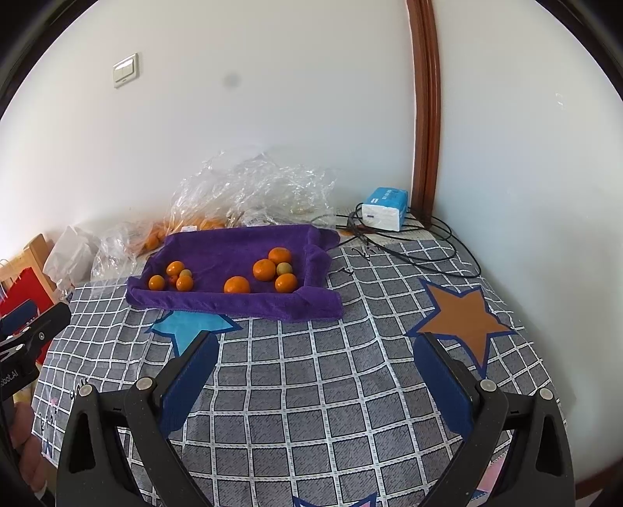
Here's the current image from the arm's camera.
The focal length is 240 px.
1. Please report the distance between the lens and the purple towel-lined tray near (234, 245). Report lengths in cm. Number only.
49.5
2. Which one is closer up, the greenish fruit near (284, 268) or the blue-white tissue pack near (385, 208)?
greenish fruit
3. What distance separates the spot at pixel (315, 211) from the camera in cm? Number only.
56.6
4. For the spot at pixel (200, 307) and the spot at pixel (250, 367), whose distance to the camera is larger?
spot at pixel (200, 307)
5. How far from the camera would you say the spot at pixel (340, 259) is in cm? Number only.
43.6
6. Farther one, the spot at pixel (176, 155) or the spot at pixel (428, 376)?
spot at pixel (176, 155)
